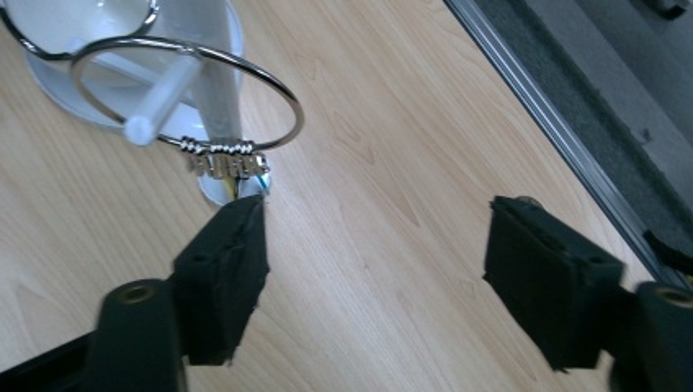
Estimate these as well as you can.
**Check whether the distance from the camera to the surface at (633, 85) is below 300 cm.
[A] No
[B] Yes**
[B] Yes

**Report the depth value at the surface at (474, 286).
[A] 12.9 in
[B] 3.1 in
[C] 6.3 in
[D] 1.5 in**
[A] 12.9 in

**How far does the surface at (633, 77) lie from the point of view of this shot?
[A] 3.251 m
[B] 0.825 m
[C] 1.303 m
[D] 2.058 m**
[C] 1.303 m

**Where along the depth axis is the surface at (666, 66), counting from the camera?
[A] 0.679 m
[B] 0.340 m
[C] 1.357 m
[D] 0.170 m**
[C] 1.357 m

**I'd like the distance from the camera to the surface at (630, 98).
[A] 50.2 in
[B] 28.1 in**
[A] 50.2 in

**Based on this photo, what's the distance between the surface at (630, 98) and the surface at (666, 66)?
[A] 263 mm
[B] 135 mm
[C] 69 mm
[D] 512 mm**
[A] 263 mm

